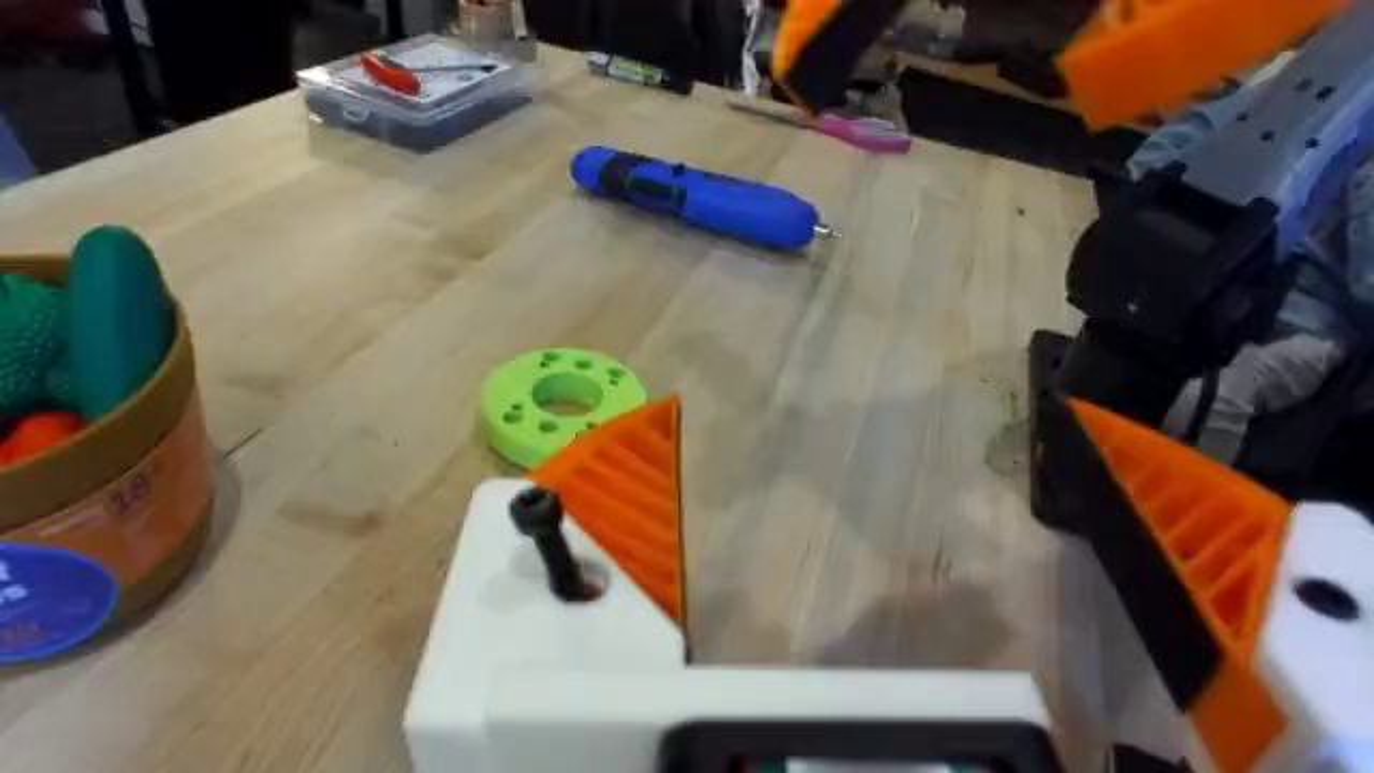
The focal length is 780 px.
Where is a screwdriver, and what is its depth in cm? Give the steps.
Pixel: (698, 198)
Endpoints: (691, 224), (705, 172)
Apparent size = sqrt((705 - 691)^2 + (224 - 172)^2) = 54 px
Real size ≈ 4.1 cm
Depth = focal length * real size / apparent size = 780 * 4.1 / 54 = 59.2 cm
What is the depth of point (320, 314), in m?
0.473
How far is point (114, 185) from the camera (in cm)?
56.2
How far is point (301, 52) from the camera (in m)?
2.237
